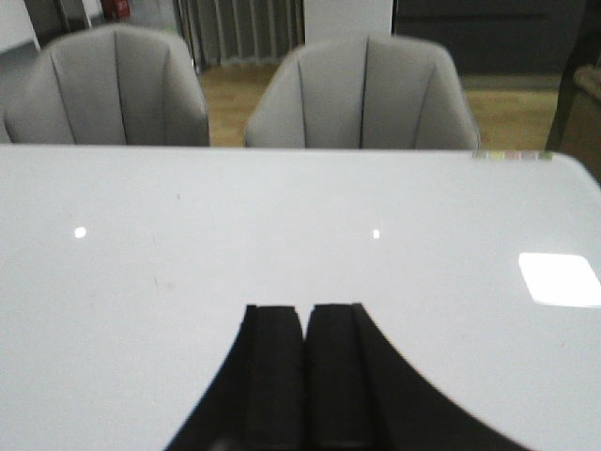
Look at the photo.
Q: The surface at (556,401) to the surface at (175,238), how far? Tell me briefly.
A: Approximately 499 millimetres.
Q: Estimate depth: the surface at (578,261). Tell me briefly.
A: 595 millimetres.
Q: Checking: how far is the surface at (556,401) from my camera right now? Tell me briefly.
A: It's about 434 millimetres away.
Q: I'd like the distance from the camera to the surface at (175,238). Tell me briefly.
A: Estimated at 669 millimetres.
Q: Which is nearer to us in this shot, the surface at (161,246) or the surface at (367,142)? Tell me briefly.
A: The surface at (161,246), I think.
